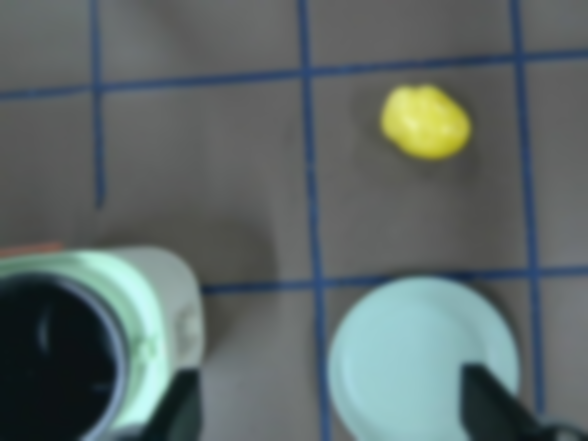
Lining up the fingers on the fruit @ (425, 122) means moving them 4.6in right and 5.2in up.
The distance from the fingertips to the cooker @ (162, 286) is 9.1in.
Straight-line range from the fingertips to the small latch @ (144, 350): 7.7in.
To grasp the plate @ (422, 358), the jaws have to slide right.
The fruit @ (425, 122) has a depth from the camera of 16.8in.
